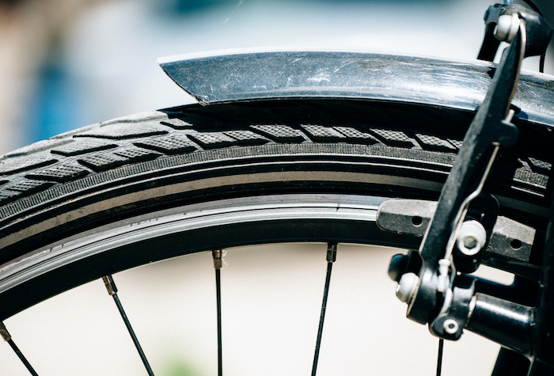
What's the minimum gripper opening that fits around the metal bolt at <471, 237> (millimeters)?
14 millimeters

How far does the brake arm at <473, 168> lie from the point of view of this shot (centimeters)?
17.2 centimeters

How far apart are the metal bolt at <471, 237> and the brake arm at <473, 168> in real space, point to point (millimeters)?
28 millimeters

